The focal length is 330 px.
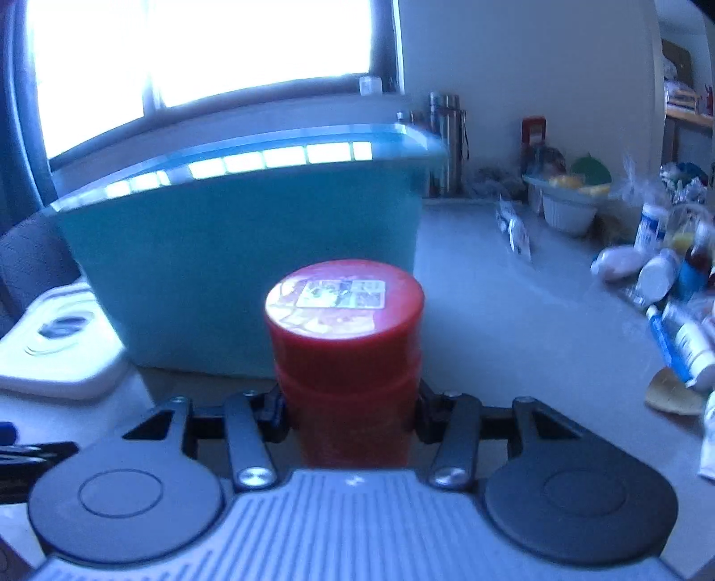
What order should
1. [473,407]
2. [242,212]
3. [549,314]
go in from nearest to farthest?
[473,407] → [242,212] → [549,314]

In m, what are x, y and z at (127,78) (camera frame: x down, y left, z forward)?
(-0.747, 0.755, 0.741)

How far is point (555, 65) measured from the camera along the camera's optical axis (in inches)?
21.49

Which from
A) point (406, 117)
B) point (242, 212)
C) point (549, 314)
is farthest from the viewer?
point (406, 117)

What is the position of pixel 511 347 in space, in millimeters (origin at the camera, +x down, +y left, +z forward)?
(43, -146, 275)

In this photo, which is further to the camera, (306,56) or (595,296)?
(306,56)

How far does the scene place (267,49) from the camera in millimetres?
737

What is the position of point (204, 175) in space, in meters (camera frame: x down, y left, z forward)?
(-0.065, 0.076, 0.152)

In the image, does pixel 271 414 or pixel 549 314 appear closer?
pixel 271 414

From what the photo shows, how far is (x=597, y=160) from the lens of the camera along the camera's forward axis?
2.004 ft

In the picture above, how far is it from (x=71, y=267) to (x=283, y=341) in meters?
1.03

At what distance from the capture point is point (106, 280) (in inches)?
8.29

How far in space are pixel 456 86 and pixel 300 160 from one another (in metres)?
0.68

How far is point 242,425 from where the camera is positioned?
7.7 centimetres

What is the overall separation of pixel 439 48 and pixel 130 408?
84.2 cm

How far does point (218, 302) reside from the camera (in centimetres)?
21.2

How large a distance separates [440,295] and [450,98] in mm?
502

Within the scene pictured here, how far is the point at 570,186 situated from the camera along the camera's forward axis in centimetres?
47.4

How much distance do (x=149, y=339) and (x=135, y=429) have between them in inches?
8.48

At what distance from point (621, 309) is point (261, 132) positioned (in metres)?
0.80

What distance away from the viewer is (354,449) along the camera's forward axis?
9.4cm

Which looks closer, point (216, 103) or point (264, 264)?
point (264, 264)

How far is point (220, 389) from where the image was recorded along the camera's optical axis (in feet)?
0.83
